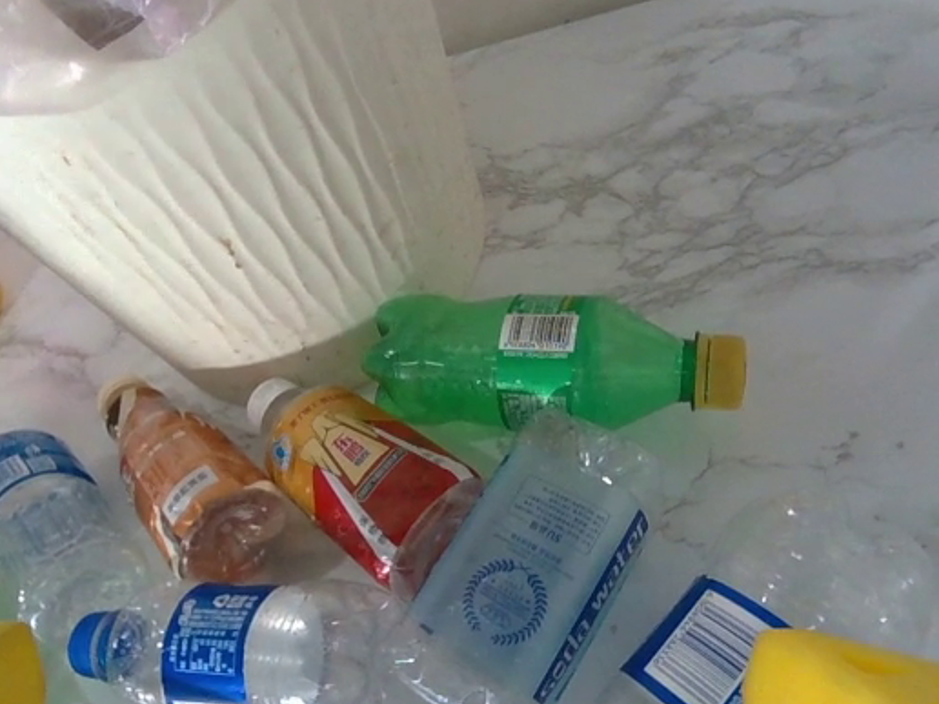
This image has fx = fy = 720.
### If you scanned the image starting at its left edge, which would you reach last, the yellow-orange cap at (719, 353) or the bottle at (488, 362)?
the yellow-orange cap

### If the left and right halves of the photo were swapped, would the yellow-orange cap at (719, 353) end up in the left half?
yes

